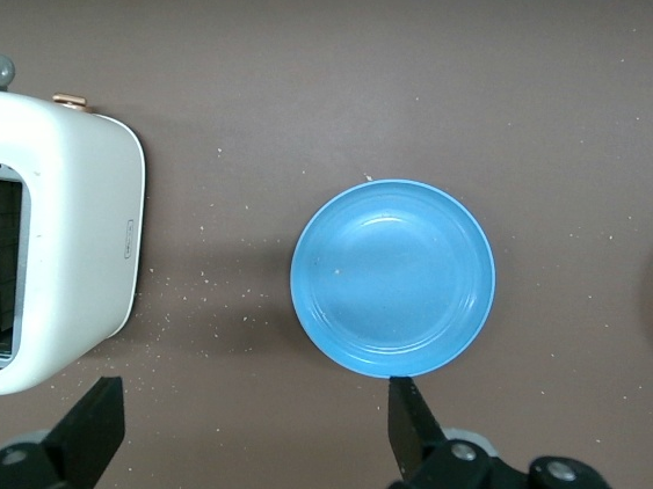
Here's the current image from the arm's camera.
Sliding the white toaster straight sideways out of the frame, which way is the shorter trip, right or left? left
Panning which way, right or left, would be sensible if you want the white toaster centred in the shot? left
